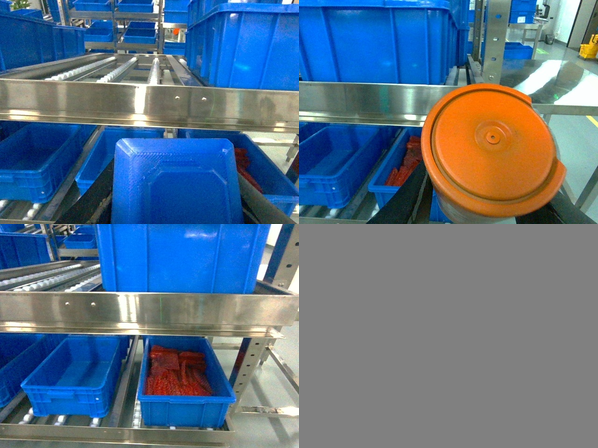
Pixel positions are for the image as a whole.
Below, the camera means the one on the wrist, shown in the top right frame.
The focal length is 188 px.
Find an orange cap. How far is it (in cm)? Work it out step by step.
Location: (490, 149)
Opposite edges: (429, 173), (549, 131)
Apparent size = sqrt((549 - 429)**2 + (173 - 131)**2) = 127 px
True size ~ 4.3 cm
Distance from the camera = focal length * true size / apparent size = 188 * 4.3 / 127 = 6.4 cm
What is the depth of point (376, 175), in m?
0.702
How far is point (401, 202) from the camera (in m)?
0.063
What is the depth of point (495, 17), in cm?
44.0
